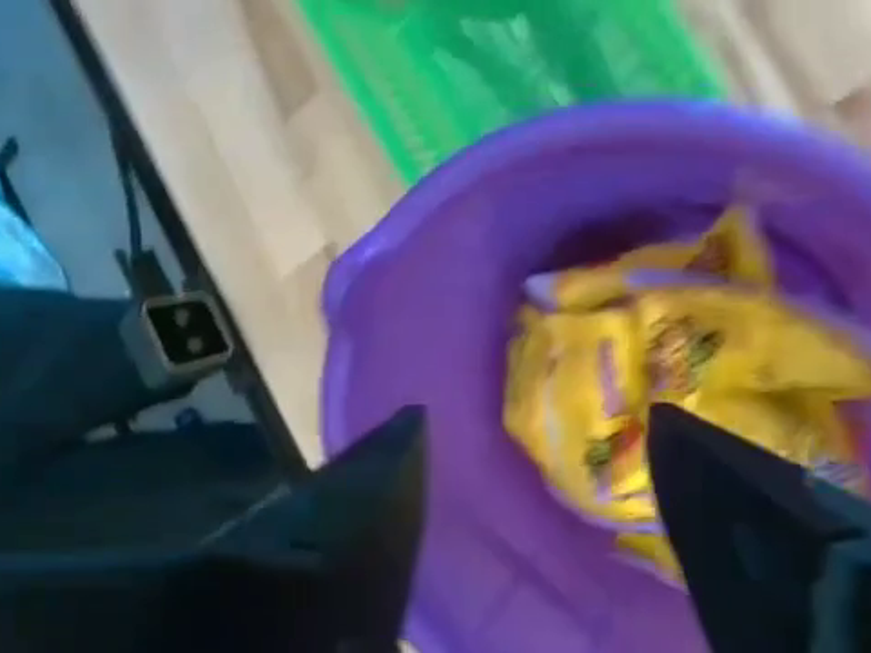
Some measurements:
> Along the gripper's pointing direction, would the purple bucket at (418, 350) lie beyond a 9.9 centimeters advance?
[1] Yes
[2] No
[2]
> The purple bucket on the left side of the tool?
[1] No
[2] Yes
[2]
